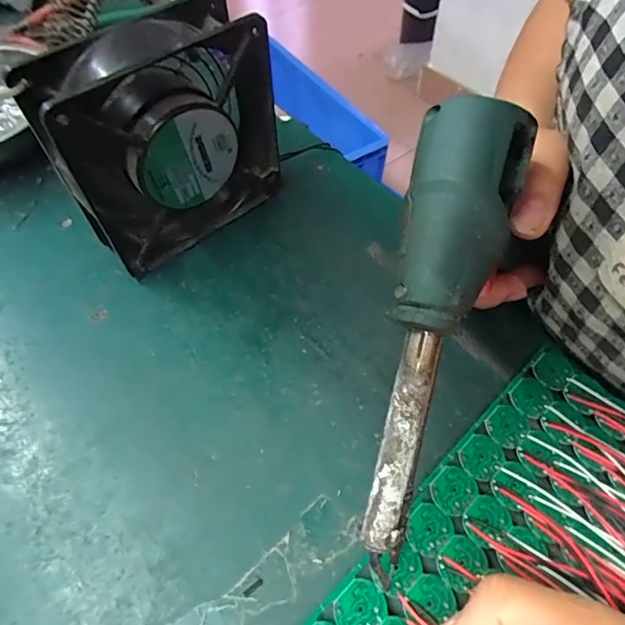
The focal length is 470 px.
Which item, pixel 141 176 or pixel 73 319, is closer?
pixel 141 176

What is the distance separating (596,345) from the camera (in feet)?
0.71

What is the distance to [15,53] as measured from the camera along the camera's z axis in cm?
38.2

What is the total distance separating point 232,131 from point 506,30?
1.49m

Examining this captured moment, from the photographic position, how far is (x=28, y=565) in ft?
0.69

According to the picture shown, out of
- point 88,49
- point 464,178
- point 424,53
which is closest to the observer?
point 464,178

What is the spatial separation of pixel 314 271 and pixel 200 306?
0.239ft

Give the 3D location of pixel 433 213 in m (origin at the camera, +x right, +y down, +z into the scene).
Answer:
(0.043, -0.035, 0.167)

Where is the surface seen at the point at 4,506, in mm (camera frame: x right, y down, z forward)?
(-143, 90, 224)

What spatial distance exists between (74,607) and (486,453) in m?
0.19

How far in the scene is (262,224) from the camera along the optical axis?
0.32m

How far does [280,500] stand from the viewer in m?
0.22

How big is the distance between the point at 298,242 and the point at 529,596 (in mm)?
226

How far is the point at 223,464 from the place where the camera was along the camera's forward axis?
9.14 inches

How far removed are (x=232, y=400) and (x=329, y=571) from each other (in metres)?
0.10

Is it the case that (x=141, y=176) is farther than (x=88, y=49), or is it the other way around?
(x=141, y=176)

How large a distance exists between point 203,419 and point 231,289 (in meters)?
0.08

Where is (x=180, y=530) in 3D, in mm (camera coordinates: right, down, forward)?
(-60, 98, 216)

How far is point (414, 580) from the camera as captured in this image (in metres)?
0.20

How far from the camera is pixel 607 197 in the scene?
0.18m

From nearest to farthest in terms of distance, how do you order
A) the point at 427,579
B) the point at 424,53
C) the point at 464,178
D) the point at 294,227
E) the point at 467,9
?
1. the point at 464,178
2. the point at 427,579
3. the point at 294,227
4. the point at 467,9
5. the point at 424,53

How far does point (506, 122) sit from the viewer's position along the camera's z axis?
0.531ft

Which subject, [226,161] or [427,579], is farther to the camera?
[226,161]
